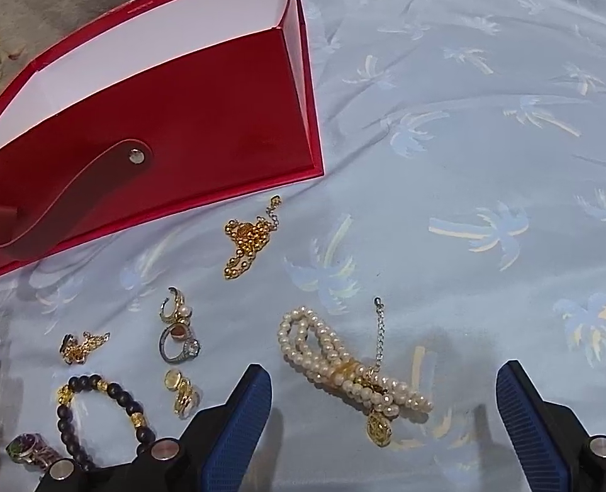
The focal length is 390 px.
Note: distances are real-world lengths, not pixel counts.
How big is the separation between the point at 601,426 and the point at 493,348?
58mm

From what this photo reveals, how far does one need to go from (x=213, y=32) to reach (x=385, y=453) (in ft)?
1.352

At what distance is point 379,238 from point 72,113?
17.8 centimetres

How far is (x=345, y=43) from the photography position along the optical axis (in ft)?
1.080

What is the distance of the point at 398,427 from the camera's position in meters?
0.133

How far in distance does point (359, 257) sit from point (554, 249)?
0.096 m

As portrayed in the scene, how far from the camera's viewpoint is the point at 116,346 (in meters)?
0.188

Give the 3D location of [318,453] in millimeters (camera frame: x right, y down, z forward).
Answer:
(3, 79, 134)

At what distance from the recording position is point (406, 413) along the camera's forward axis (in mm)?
135

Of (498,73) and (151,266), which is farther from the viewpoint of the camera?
(498,73)

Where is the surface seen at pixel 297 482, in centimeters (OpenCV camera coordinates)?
(-0.6, 8.9, 12.9)

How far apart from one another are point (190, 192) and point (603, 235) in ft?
0.771

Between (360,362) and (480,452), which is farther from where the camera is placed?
(360,362)

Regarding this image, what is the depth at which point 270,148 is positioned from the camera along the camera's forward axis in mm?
213

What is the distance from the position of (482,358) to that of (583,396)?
46 millimetres

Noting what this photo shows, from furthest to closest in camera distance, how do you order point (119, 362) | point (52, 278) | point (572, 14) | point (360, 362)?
point (572, 14)
point (52, 278)
point (119, 362)
point (360, 362)

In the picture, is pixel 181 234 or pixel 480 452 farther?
pixel 181 234

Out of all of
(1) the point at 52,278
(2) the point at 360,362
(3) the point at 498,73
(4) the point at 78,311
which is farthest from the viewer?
(3) the point at 498,73

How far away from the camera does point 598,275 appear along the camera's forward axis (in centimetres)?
14.5

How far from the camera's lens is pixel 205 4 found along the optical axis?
344mm

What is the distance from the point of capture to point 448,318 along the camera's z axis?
0.507ft

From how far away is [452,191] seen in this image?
196mm

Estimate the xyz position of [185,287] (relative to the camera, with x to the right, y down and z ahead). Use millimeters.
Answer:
(-63, 21, 199)
